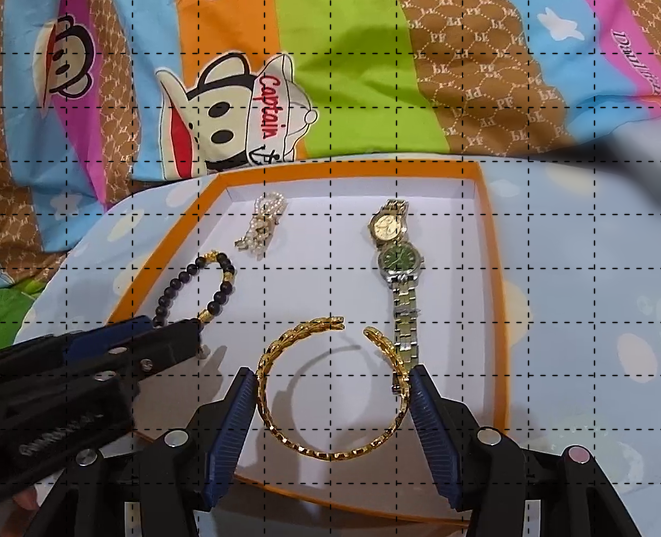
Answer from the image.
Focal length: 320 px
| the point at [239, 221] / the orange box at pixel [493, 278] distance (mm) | 190 |
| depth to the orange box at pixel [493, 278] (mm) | 138 |
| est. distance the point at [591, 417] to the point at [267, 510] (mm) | 147 |
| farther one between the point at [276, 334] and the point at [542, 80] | point at [542, 80] |
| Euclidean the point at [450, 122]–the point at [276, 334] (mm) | 287 |
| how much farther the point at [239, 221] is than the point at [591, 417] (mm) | 153 |
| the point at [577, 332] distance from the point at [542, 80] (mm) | 269 |
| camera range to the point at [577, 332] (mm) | 127 |
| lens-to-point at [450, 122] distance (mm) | 309 |
